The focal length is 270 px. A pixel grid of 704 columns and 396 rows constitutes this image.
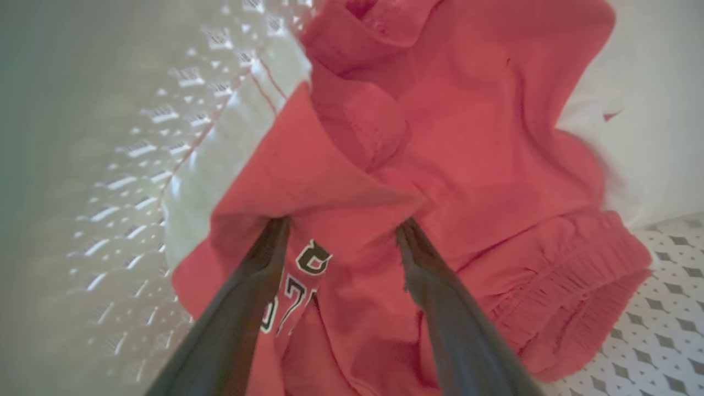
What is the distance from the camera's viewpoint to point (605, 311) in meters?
0.141

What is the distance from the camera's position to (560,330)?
0.144 metres

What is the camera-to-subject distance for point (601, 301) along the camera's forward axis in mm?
141

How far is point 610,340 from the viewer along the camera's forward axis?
0.141m

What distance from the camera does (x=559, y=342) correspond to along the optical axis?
141 millimetres

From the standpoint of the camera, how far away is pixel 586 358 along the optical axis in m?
0.139

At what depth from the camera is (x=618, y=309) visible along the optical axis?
137 mm

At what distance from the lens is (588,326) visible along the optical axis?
0.143m

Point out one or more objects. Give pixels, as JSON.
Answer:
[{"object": "red jersey", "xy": [467, 138]}]
